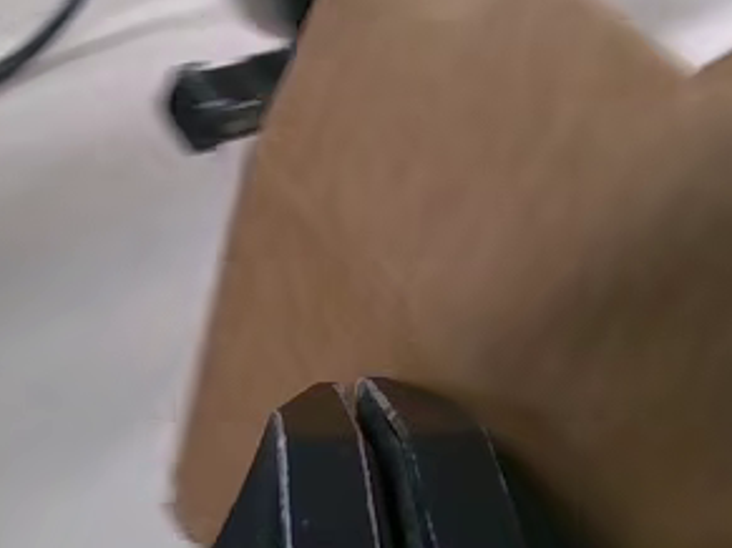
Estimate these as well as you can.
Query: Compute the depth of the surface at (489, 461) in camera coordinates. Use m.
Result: It's about 0.080 meters away.
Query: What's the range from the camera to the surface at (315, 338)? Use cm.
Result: Its depth is about 11.2 centimeters.
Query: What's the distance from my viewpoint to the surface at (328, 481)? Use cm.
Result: Estimated at 7.4 centimeters.
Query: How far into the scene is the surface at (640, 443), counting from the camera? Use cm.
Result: About 7.8 centimeters.
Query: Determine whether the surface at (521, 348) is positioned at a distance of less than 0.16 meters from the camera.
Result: Yes.
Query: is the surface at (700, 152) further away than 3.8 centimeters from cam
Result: Yes.
